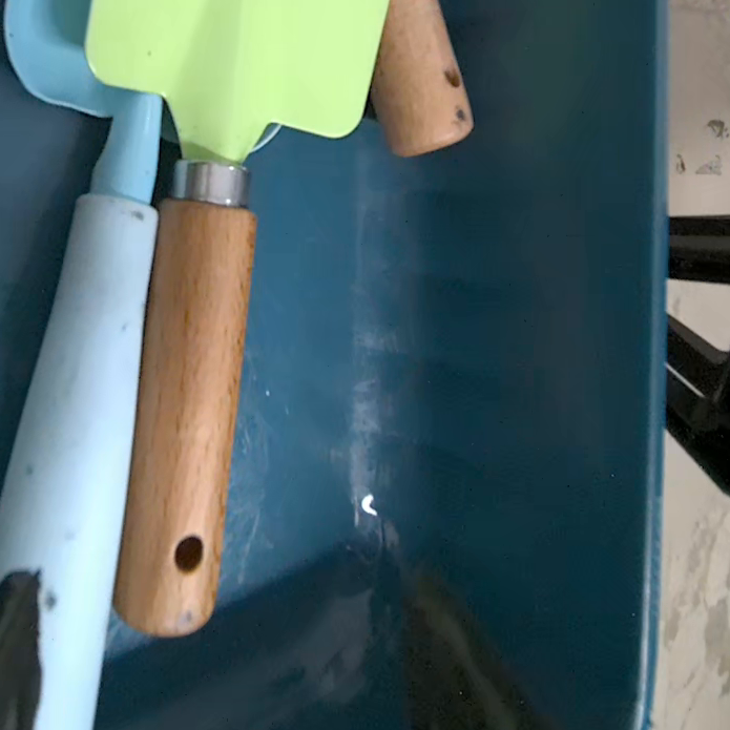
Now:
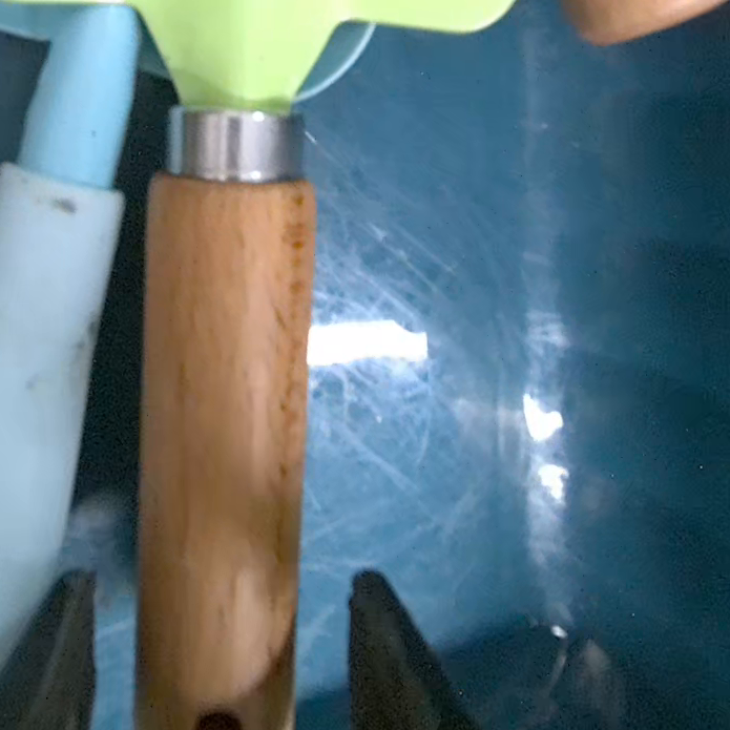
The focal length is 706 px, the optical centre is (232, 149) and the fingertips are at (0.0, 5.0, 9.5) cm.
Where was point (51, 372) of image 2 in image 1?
[130, 321]
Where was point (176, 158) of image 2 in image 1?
[182, 190]
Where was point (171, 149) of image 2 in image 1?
[178, 186]
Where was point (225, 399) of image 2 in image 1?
[211, 333]
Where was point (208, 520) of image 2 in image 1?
[195, 408]
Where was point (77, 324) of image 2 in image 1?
[141, 292]
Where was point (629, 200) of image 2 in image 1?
[411, 251]
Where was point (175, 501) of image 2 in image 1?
[176, 398]
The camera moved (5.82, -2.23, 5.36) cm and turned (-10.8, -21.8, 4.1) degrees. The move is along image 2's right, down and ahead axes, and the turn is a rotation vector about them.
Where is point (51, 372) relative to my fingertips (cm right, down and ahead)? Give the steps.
Same point in image 1: (130, 321)
Lens distortion: small
Corrected for the turn = (130, 321) rotated by (10.8, 21.8, -4.1) degrees = (410, 182)
Shift in x = 410 - 51 = 359 px
Pixels from centre = 410 - 232 = 178 px
Depth = (focal length * move right - pixels from centre * move ahead) / shift = (706 * 5.82 - 178 * 5.36) / 359 = (4108.92 - 954.08) / 359 = 3154.84 / 359 = 8.8 cm
Right of the camera ≈ -2.2 cm
Down from the camera ≈ 2.6 cm
From the fingertips = (right, down, depth) - fingertips = (-2.2, 2.6, 8.8) - (0.0, 5.0, 9.5) = (-2.2, -2.4, -0.7) cm
Between the fingers? no
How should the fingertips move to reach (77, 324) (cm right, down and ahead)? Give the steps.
Same point in image 1: (141, 292)
Lens distortion: small
Corrected for the turn = (141, 292) rotated by (10.8, 21.8, -4.1) degrees = (420, 154)
Shift in x = 420 - 77 = 343 px
Pixels from centre = 420 - 232 = 188 px
Depth = (focal length * move right - pixels from centre * move ahead) / shift = (706 * 5.82 - 188 * 5.36) / 343 = (4108.92 - 1007.68) / 343 = 3101.24 / 343 = 9.0 cm
Right of the camera = (x - centre x) * depth / focal length = (77 - 232) * 9.0 / 706 = -2.0 cm
Down from the camera = (y - centre y) * depth / focal length = (324 - 149) * 9.0 / 706 = 2.2 cm
From the fingertips = (right, down, depth) - fingertips = (-2.0, 2.2, 9.0) - (0.0, 5.0, 9.5) = (-2.0, -2.8, -0.5) cm
Between the fingers? no
